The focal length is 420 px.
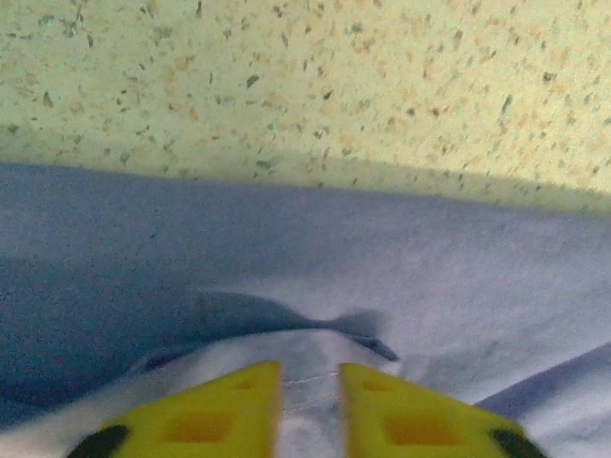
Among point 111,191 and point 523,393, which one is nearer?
point 111,191

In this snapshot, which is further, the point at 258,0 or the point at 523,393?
the point at 523,393

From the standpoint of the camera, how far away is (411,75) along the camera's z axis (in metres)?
0.14

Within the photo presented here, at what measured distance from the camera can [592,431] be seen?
149 millimetres

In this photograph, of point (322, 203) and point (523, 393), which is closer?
point (322, 203)

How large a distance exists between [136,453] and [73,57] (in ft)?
0.36

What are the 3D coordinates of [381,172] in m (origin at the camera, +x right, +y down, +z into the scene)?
(0.025, -0.018, 0.136)

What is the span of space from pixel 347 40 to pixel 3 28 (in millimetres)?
98

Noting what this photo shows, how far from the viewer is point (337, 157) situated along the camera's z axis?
133 mm

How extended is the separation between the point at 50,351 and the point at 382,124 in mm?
121

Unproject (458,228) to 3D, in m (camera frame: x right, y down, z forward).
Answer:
(0.049, 0.000, 0.133)

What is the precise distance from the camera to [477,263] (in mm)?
135

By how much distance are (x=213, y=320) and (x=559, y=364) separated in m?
0.12

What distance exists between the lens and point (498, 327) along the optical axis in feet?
0.46

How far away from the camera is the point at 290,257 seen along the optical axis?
0.407 ft

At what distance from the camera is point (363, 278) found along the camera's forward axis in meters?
0.13

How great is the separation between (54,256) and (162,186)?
35 millimetres

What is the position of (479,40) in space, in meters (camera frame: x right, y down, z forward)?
(0.058, -0.063, 0.138)

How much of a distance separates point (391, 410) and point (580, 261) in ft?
0.35

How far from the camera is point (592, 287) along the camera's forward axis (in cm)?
14.2

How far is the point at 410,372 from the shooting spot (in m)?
0.14
